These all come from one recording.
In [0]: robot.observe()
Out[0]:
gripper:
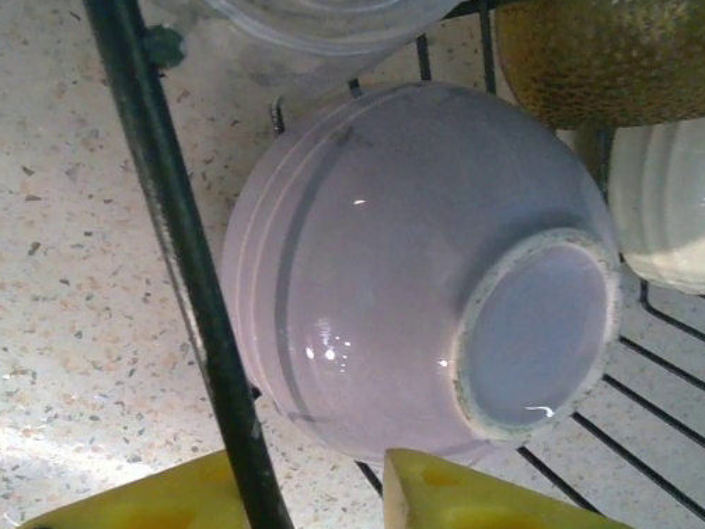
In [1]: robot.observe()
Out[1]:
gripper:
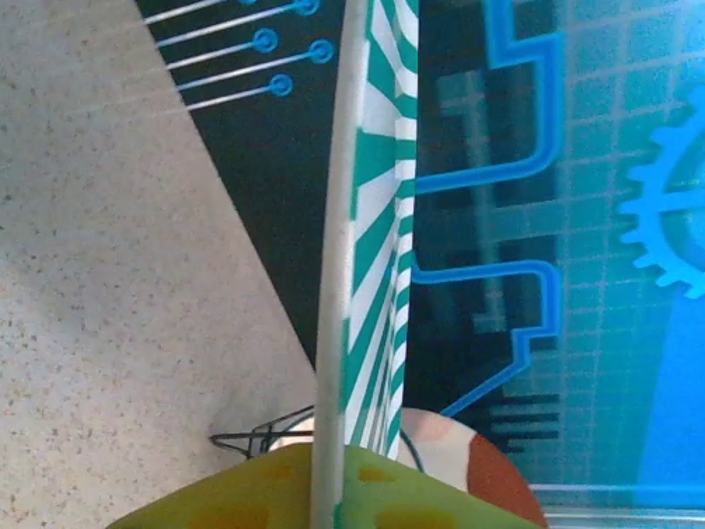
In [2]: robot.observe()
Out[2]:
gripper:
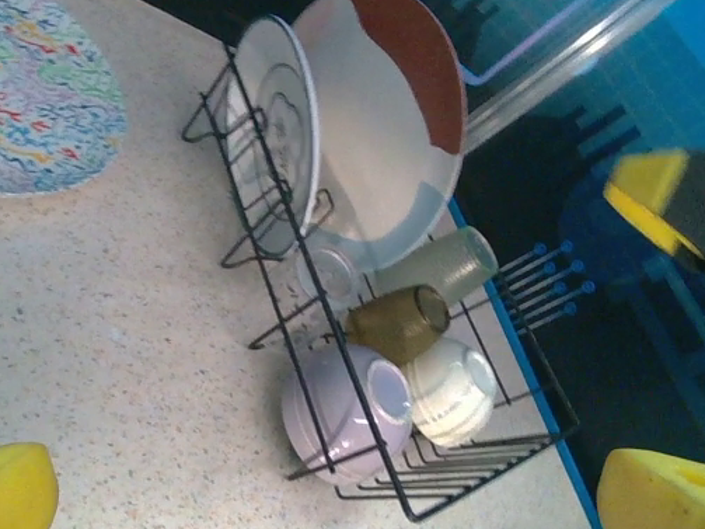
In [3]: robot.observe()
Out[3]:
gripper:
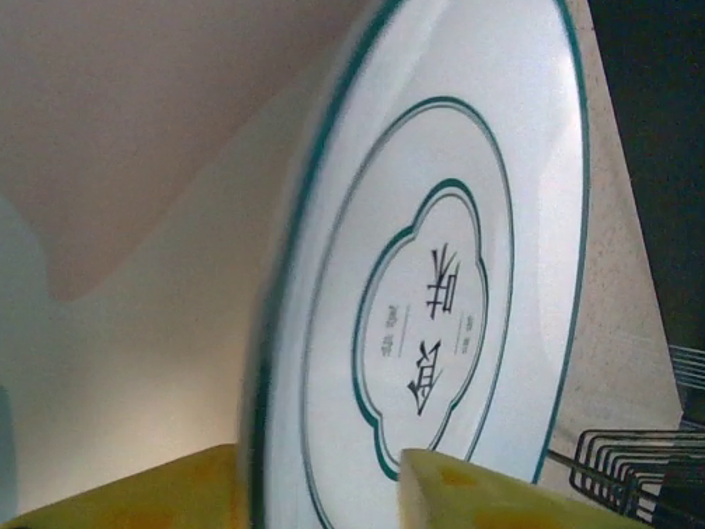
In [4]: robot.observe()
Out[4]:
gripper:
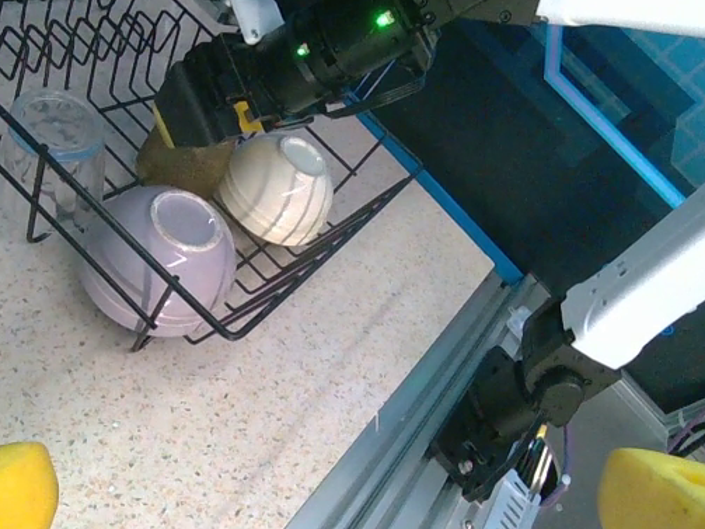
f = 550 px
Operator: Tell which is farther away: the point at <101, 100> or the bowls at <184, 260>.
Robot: The point at <101, 100>
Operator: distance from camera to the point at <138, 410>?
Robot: 36.2cm
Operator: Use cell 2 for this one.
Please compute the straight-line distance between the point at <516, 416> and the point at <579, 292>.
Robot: 23.7cm
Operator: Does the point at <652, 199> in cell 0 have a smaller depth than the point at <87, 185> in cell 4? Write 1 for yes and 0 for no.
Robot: 1
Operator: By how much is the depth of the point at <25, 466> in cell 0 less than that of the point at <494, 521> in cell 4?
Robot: 33.5cm
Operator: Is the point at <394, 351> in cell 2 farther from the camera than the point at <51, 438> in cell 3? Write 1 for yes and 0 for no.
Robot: 1
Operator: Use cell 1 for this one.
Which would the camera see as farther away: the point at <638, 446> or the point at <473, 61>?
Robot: The point at <638, 446>
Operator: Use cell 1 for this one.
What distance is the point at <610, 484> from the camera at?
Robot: 83.0cm
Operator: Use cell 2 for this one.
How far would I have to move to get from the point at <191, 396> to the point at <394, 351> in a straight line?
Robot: 19.4cm
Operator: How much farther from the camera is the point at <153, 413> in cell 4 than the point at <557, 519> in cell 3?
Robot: 29.8cm
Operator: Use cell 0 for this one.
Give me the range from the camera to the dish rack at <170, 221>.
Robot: 5.8cm
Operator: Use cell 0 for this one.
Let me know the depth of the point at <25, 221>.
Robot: 14.8cm
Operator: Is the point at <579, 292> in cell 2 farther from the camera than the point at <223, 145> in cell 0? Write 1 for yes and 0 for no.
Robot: 1
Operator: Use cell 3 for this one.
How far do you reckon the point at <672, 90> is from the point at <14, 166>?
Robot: 34.3cm
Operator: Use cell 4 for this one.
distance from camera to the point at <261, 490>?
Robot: 38.2cm
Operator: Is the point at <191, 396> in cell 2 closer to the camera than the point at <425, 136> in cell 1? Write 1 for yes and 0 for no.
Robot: 1
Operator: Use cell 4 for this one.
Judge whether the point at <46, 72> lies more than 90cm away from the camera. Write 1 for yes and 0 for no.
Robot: 0
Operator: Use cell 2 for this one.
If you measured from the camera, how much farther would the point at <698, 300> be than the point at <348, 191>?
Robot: 26.8cm
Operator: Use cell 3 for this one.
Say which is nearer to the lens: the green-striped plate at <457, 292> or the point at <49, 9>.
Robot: The point at <49, 9>
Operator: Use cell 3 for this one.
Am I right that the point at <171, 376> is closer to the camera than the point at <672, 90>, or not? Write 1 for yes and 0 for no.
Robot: 1
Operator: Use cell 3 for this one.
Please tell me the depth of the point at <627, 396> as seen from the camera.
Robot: 50.3cm
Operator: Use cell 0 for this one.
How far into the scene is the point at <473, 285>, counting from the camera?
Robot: 11.2cm
